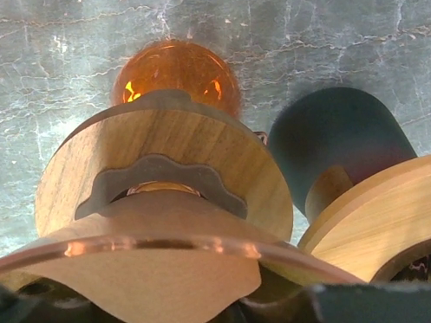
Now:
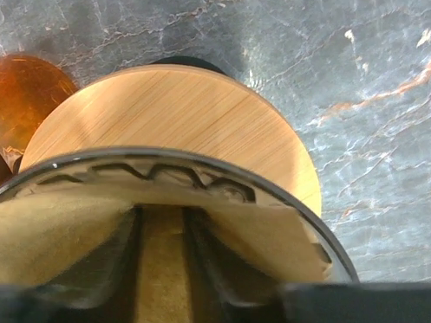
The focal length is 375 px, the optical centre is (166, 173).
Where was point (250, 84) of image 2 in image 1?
[405, 117]
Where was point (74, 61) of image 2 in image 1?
[241, 61]
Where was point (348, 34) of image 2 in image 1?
out of view
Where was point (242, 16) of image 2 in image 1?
[426, 51]
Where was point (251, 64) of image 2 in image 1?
[414, 98]
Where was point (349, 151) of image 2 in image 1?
out of view
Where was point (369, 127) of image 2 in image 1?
out of view
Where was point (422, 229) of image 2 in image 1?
out of view
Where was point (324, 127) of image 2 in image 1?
out of view
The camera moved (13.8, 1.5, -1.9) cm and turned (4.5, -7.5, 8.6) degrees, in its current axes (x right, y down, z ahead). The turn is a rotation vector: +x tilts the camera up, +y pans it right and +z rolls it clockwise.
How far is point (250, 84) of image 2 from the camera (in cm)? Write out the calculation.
Same point in image 1: (405, 117)
Lens distortion: small
Without the rotation = (405, 117) rotated by (-4.5, 7.5, -8.6) degrees = (466, 101)
Shift in x = 466 - 250 = 216 px
Pixels from centre = 466 - 166 = 300 px
Depth = (focal length * move right - pixels from centre * move ahead) / shift = (375 * 13.8 - 300 * (-1.9)) / 216 = (5175 - (-570)) / 216 = 5745 / 216 = 26.6 cm
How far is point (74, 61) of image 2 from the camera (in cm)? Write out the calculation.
Same point in image 1: (241, 61)
Lens distortion: small
Without the rotation = (241, 61) rotated by (-4.5, 7.5, -8.6) degrees = (275, 76)
Shift in x = 275 - 74 = 201 px
Pixels from centre = 275 - 166 = 109 px
Depth = (focal length * move right - pixels from centre * move ahead) / shift = (375 * 13.8 - 109 * (-1.9)) / 201 = (5175 - (-207.1)) / 201 = 5382.1 / 201 = 26.8 cm
